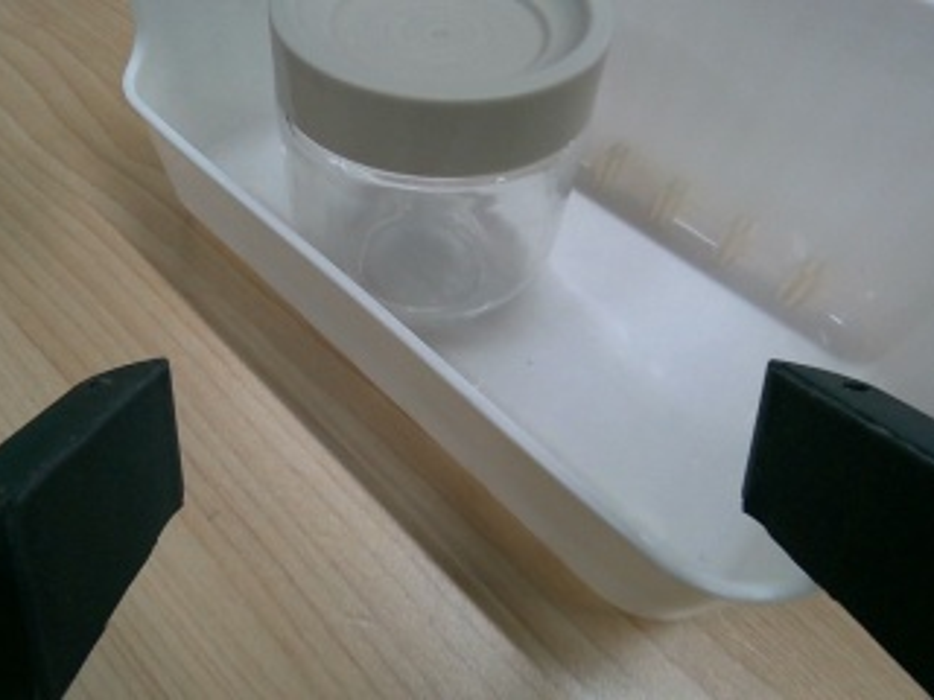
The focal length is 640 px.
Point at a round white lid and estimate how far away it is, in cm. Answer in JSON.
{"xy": [439, 88], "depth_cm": 12.6}
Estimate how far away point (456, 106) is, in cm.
12.3
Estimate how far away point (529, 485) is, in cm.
13.7
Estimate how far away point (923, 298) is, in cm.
17.8
